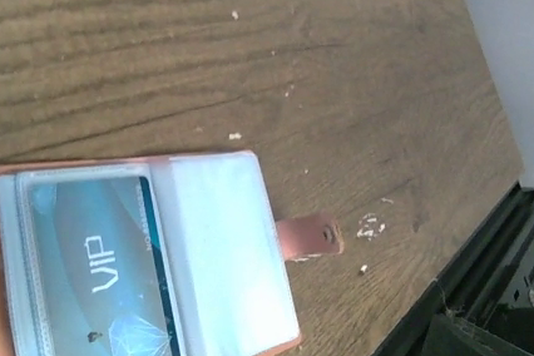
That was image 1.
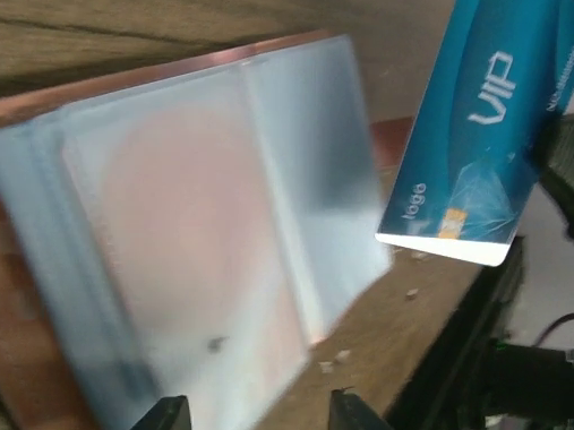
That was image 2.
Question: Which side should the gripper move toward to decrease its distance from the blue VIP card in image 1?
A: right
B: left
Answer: B

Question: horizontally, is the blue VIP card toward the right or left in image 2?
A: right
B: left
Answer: A

